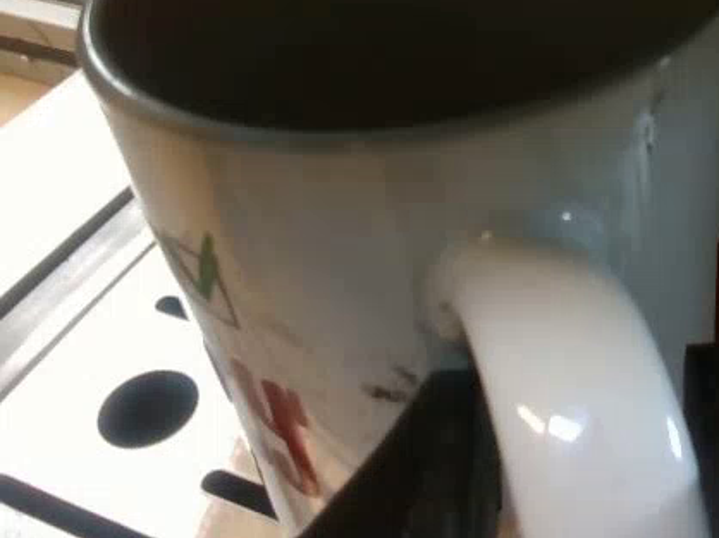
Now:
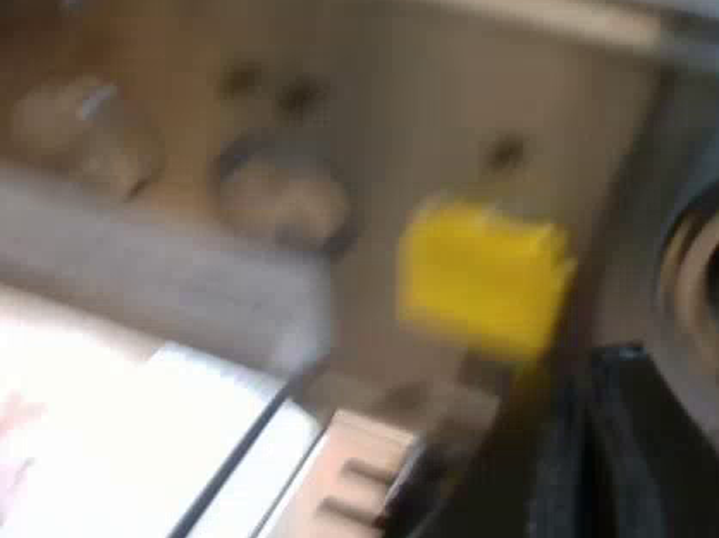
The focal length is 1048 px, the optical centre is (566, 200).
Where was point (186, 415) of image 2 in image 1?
[35, 161]
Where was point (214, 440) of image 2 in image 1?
[64, 188]
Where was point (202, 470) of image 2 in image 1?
[39, 221]
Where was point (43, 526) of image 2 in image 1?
out of view
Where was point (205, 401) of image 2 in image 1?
[65, 145]
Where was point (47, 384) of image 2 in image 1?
out of view
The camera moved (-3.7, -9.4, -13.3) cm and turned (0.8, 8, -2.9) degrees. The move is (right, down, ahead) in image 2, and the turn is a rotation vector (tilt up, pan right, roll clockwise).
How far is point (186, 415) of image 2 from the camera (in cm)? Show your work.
Same point in image 1: (35, 161)
Lens distortion: too large to triangulate
Depth ~ 39.0 cm
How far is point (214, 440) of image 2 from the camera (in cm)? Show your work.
Same point in image 1: (64, 188)
Lens distortion: small
Without the rotation = (64, 188) rotated by (-0.8, -8, 2.9) degrees = (-129, 171)
Disparity in x = -129 - 214 = -343 px
Pixels from centre = -129 - 566 = -695 px
Depth = (focal length * move right - pixels from centre * move ahead) / disparity = (1048 * (-3.7) - (-695) * (-13.3)) / (-343) = (-3877.6 - 9243.5) / (-343) = -13121.1 / (-343) = 38.3 cm
